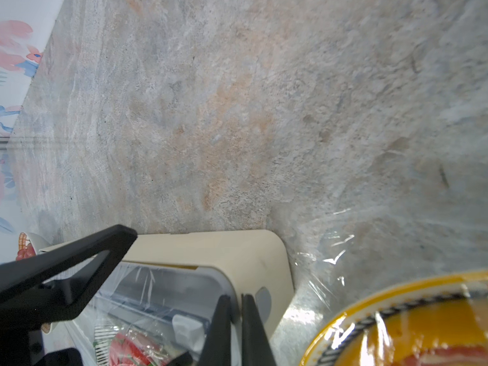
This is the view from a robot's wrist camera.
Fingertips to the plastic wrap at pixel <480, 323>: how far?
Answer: Roughly 8.7 centimetres
